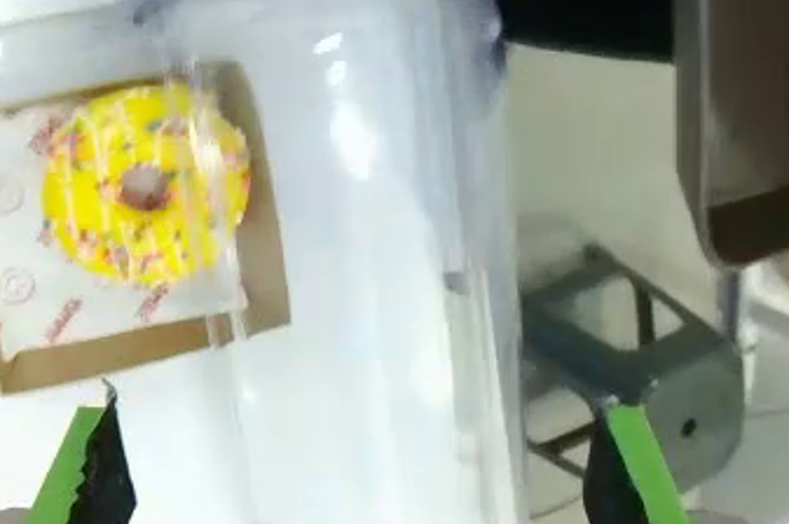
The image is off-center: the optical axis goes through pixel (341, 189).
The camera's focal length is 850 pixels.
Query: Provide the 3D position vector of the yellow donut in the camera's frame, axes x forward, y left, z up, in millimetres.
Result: (368, 89, -11)
